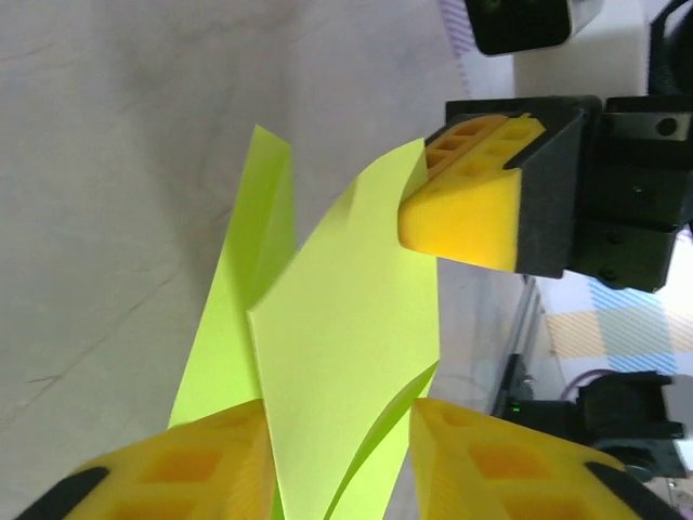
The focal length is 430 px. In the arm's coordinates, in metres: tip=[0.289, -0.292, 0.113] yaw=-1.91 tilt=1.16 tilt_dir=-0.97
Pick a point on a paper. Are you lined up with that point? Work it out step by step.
Paper: pixel (344, 327)
Where the gripper would land if lowered straight down: (293, 423)
Error right in the picture: about 0.014 m
Error up in the picture: about 0.025 m
Picture right, in the arm's axes = (cos(yaw), sin(yaw)) = (cos(-1.91), sin(-1.91)) = (-0.333, -0.943)
Picture up, in the arm's axes = (-sin(yaw), cos(yaw)) = (0.943, -0.333)
Move = error right * picture right + error up * picture up = 0.014 * (-0.333, -0.943) + 0.025 * (0.943, -0.333) = (0.019, -0.022) m
Goal = tip + move = (0.289, -0.292) + (0.019, -0.022) = (0.308, -0.314) m
Length of the move = sqrt(0.019^2 + (-0.022)^2) = 0.029 m
Lined up (within 0.02 m)? 0.029 >= 0.02, so no
